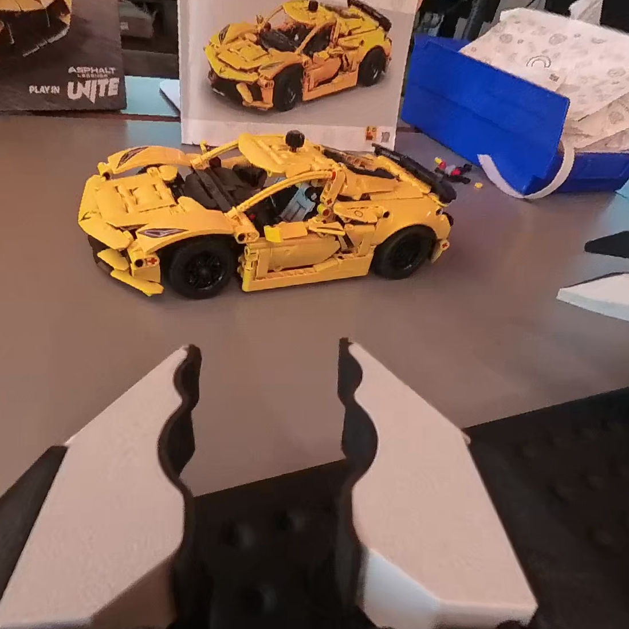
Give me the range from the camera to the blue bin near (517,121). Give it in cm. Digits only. 59.8
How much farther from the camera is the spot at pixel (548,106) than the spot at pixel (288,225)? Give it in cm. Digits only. 24.1
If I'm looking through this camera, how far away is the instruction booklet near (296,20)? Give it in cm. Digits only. 52.8
